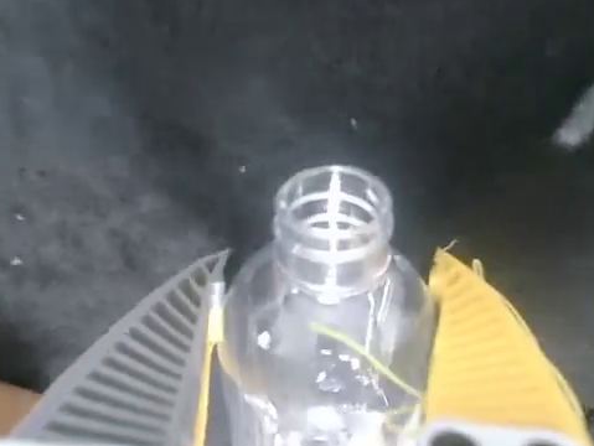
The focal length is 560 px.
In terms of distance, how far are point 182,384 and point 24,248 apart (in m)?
0.058

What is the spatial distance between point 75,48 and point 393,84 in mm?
58

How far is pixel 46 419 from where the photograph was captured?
8.2 cm

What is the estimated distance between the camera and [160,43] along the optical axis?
9.9 centimetres

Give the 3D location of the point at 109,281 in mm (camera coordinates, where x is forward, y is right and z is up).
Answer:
(139, -45, -14)

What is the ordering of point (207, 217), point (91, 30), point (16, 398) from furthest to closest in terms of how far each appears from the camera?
1. point (16, 398)
2. point (207, 217)
3. point (91, 30)

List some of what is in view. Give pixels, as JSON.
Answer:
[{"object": "clear bottle", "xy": [334, 223]}]

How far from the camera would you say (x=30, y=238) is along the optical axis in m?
0.129

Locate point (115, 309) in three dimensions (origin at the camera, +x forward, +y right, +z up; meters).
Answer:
(0.146, -0.046, -0.022)

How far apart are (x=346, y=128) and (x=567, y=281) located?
0.077m

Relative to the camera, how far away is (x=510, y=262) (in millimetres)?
141

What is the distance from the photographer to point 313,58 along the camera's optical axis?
0.103 m

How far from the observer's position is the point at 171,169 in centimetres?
11.8

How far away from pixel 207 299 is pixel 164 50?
0.048 m

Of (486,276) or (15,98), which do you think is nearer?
(15,98)

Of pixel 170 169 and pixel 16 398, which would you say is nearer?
pixel 170 169

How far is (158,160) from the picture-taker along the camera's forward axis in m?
0.116

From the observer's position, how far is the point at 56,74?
10.2 cm
